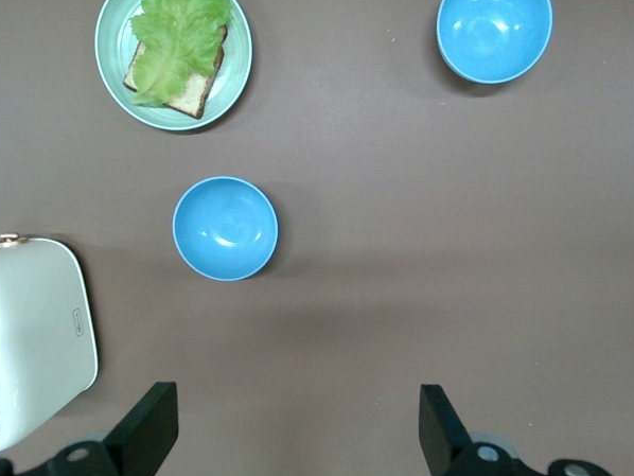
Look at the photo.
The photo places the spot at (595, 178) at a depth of 54.7 centimeters.
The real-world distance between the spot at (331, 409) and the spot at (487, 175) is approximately 40.8 centimeters.
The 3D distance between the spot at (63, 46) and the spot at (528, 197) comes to 65.9 centimeters.
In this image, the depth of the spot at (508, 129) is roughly 54.2 centimeters.
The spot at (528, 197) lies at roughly 55.5 centimeters from the camera.
